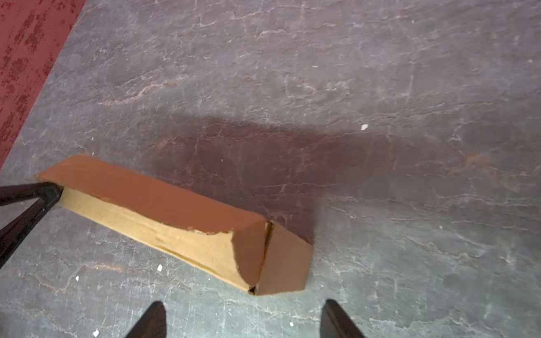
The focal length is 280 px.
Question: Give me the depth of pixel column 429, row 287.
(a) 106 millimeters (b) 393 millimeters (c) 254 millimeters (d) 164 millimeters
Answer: (c) 254 millimeters

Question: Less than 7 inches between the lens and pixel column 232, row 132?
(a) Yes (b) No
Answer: (b) No

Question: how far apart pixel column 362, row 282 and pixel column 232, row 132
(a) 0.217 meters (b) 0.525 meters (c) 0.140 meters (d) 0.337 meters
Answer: (a) 0.217 meters

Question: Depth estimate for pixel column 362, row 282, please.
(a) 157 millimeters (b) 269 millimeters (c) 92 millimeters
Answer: (b) 269 millimeters

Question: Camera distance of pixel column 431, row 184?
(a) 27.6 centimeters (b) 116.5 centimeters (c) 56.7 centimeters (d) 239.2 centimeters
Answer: (a) 27.6 centimeters

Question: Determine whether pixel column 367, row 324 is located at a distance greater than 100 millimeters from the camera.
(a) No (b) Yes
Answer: (b) Yes

